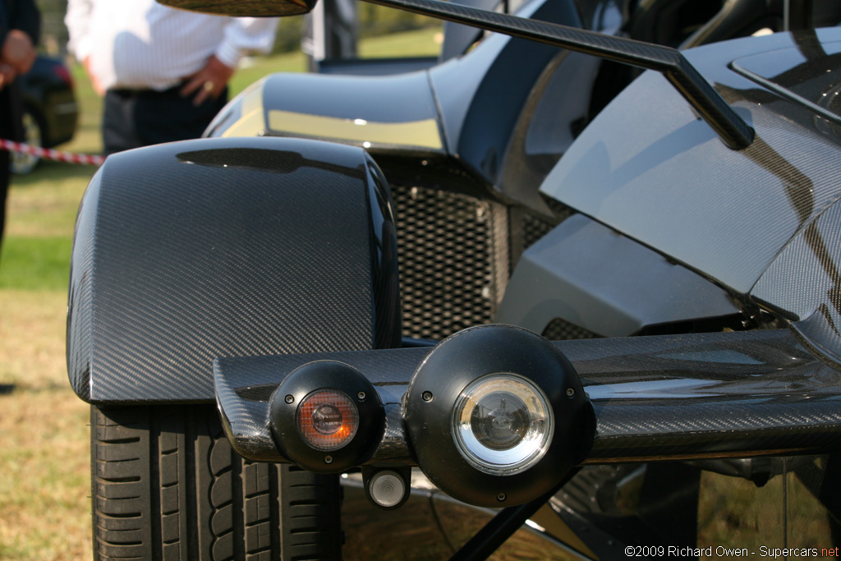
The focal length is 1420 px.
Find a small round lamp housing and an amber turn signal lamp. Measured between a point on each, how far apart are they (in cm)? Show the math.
Small round lamp housing: at (498, 416), depth: about 116.6 cm
Amber turn signal lamp: at (326, 417), depth: about 118.9 cm
Gap in the image plane: about 14.2 cm
Depth gap = 118.9 - 116.6 = 2.3 cm
Straight-line distance = sqrt(gap in the image plane^2 + depth gap^2) = sqrt(14.2^2 + 2.3^2) = 14.4 cm
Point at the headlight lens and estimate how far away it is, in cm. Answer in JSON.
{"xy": [502, 424], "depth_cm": 116.8}
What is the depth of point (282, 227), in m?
1.487
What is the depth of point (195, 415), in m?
1.440
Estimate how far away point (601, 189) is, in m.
1.599
